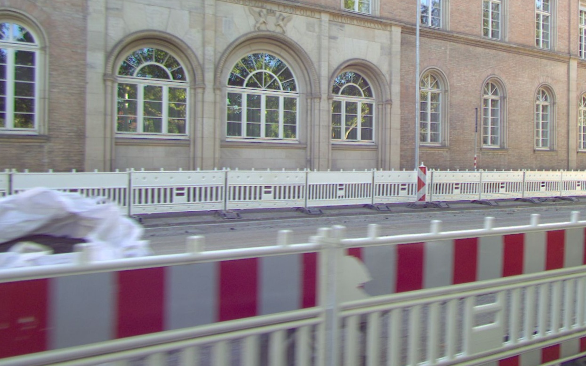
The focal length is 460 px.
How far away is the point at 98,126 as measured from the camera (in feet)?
39.3

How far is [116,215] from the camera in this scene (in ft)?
34.2

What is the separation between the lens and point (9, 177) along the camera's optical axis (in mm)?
9525

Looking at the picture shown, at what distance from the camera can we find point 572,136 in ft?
68.0

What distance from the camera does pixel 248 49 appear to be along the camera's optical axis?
554 inches

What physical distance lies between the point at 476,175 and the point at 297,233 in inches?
334

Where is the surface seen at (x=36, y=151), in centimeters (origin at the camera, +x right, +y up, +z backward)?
(-609, 74, -1154)

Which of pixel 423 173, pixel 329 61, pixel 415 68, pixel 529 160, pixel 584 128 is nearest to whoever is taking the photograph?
pixel 423 173

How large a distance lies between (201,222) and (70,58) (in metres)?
5.27

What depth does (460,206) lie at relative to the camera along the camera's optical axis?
13828 mm

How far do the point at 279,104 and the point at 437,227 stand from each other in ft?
22.5

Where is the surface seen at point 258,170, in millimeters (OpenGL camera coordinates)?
(-860, 310, -11770)

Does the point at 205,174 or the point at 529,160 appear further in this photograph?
the point at 529,160

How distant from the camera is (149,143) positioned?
510 inches

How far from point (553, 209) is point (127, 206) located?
12.4 metres

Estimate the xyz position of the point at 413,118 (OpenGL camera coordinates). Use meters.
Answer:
(4.25, 2.18, -15.99)

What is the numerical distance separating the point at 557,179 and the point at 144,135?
14788 mm

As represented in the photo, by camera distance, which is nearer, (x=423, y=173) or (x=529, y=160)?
(x=423, y=173)

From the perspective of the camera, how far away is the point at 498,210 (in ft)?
44.6

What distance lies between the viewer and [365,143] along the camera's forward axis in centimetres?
1595

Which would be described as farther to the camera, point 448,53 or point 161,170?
point 448,53

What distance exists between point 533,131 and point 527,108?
5.13 feet

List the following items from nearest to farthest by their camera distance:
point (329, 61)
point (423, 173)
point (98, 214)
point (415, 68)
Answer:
1. point (98, 214)
2. point (423, 173)
3. point (329, 61)
4. point (415, 68)
